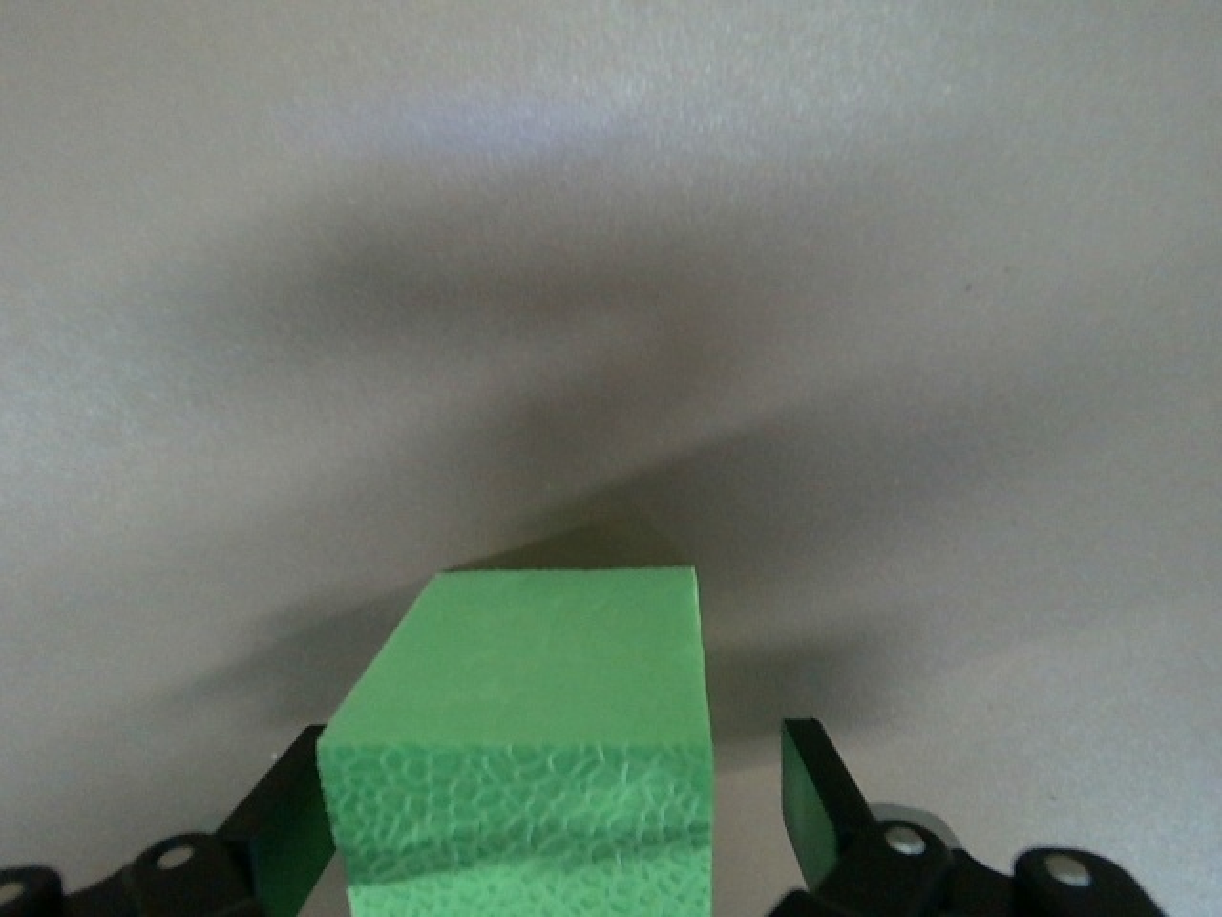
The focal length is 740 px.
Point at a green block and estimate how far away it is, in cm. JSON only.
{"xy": [516, 763], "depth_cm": 11.1}
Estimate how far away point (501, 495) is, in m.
0.161
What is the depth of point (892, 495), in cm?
15.8
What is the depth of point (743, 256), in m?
0.143
